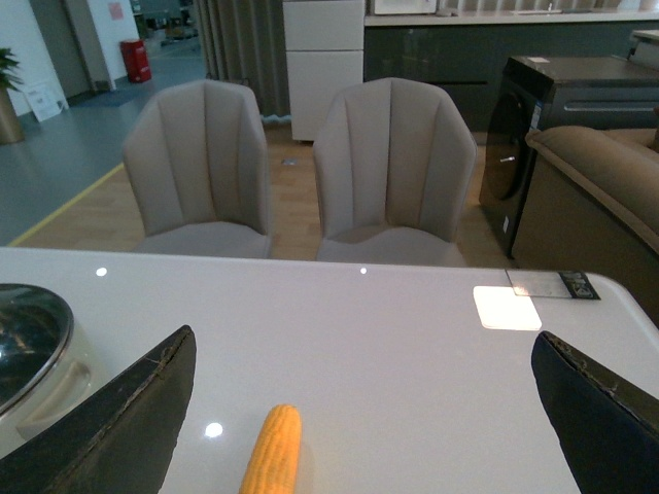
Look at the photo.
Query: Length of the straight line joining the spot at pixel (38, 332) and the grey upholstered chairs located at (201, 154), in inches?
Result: 37.5in
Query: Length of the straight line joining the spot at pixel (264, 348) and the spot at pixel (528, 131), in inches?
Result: 65.9in
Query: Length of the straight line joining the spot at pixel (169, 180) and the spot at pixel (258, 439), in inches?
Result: 44.4in
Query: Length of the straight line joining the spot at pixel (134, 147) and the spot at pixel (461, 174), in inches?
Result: 38.6in
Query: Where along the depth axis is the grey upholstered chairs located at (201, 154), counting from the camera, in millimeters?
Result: 1314mm
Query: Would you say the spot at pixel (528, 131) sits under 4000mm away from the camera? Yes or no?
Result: yes
